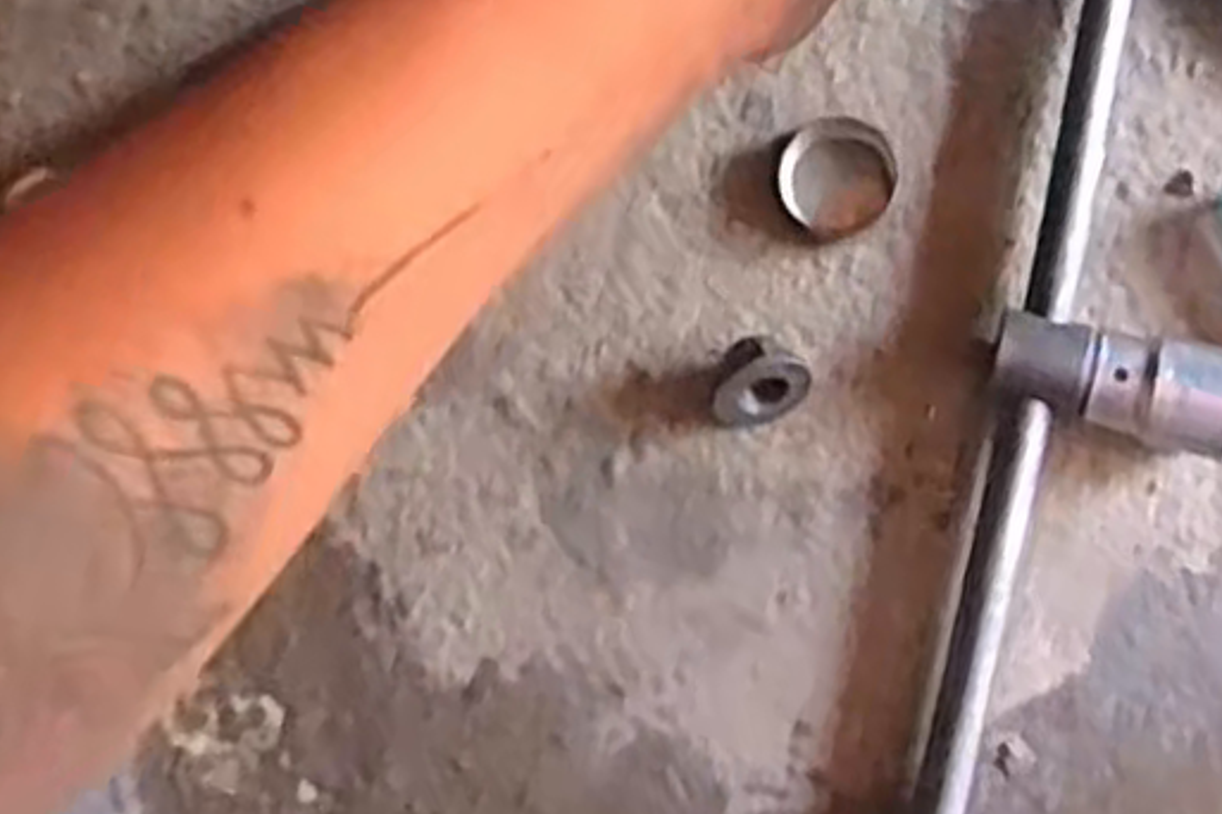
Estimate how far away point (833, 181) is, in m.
0.663
